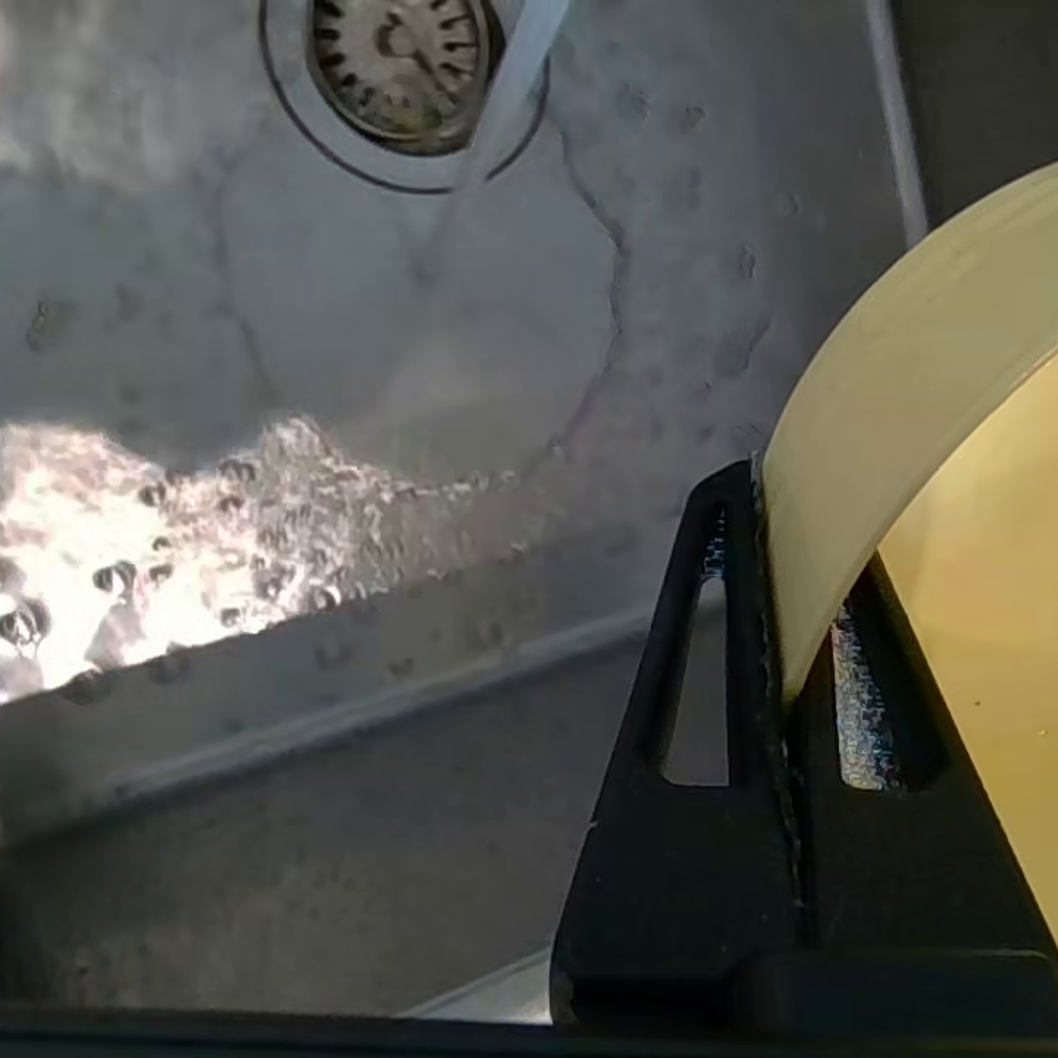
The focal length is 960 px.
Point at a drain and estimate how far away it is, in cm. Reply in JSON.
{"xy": [404, 53], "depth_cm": 40.4}
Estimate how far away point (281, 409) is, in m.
0.389
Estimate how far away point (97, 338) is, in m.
0.362
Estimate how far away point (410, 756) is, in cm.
37.2
